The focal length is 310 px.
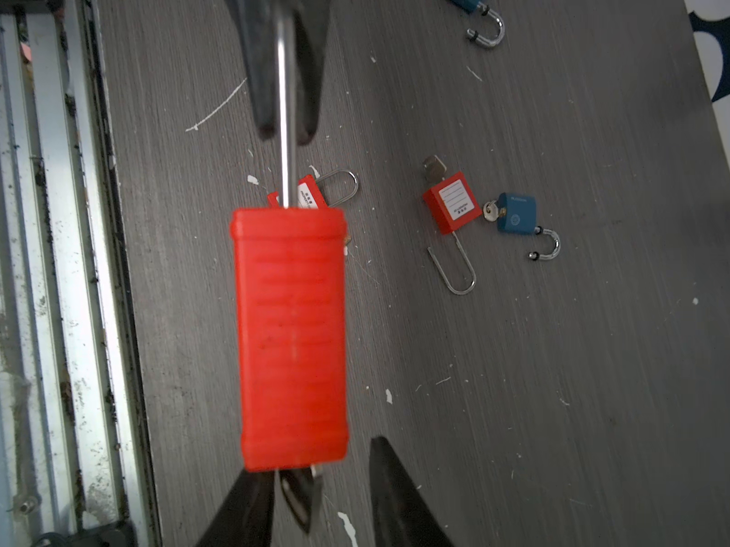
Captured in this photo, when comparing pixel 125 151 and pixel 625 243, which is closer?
pixel 125 151

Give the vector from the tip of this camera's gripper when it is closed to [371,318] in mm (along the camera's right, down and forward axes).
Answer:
(17, -10, 204)

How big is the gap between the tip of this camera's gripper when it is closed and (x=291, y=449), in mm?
43

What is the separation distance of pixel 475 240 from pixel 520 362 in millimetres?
126

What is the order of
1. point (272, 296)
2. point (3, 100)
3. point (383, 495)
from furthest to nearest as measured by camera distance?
point (3, 100) → point (383, 495) → point (272, 296)

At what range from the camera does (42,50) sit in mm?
236

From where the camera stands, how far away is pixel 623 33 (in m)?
0.43

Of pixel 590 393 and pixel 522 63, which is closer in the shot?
pixel 590 393

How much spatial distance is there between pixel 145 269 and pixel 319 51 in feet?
0.85

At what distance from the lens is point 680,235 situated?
422mm

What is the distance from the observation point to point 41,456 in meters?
0.20

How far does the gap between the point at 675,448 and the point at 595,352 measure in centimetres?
13.5

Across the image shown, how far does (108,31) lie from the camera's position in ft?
0.84

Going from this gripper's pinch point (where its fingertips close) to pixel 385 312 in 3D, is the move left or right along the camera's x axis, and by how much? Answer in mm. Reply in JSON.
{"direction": "right", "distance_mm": 30}

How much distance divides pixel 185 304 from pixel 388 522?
24.3 centimetres

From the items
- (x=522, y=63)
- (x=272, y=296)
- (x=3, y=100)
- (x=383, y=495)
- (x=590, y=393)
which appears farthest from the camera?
(x=522, y=63)

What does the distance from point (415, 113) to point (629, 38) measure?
31.6cm

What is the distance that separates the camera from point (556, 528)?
1.085ft

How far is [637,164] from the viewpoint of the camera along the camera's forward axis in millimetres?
416

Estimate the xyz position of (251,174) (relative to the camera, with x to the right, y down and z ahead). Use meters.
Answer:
(-0.110, -0.088, 0.280)

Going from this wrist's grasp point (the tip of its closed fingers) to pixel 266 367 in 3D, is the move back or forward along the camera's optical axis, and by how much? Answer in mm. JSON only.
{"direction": "back", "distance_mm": 40}

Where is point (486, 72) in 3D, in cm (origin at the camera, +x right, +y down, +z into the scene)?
(13.3, -21.2, 36.8)

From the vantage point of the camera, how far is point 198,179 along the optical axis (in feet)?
0.87

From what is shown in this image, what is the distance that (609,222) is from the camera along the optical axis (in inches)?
15.48

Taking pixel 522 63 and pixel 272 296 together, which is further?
pixel 522 63

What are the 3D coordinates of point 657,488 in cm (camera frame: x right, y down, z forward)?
(30.7, 21.5, 37.1)

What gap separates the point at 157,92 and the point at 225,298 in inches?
7.52
